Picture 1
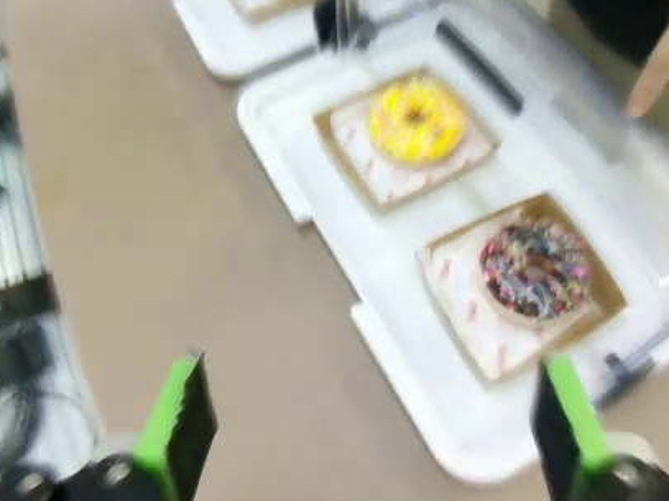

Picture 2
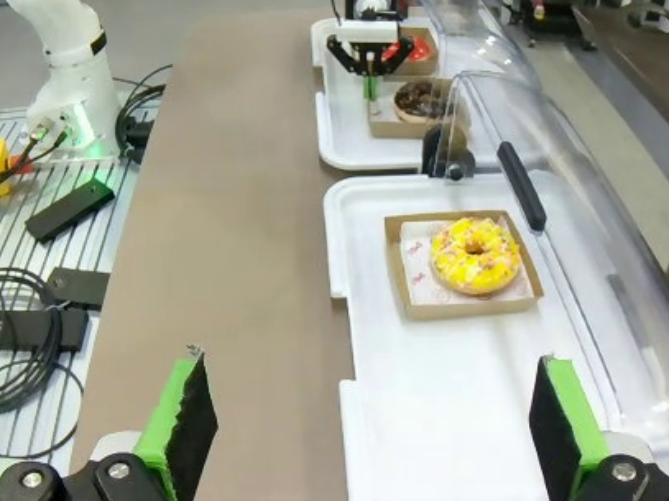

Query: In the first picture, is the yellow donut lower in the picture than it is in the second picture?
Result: No
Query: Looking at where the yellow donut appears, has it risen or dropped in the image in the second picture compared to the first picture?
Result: Dropped
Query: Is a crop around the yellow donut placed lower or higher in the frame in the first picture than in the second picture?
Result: Higher
